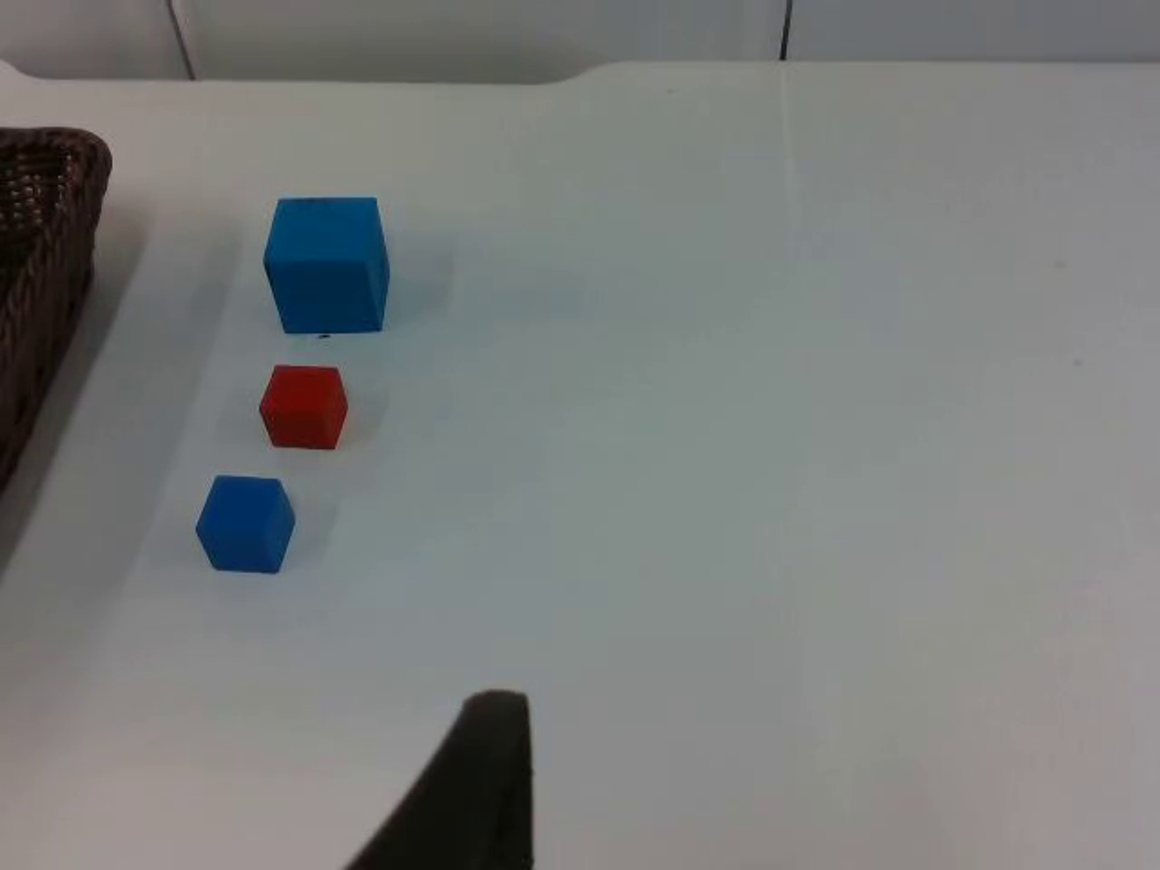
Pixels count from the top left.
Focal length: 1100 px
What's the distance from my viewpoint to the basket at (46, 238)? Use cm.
It's about 50.8 cm away.
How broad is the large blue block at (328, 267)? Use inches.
2.5 in or so.
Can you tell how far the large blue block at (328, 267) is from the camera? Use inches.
21.0 in from the camera.
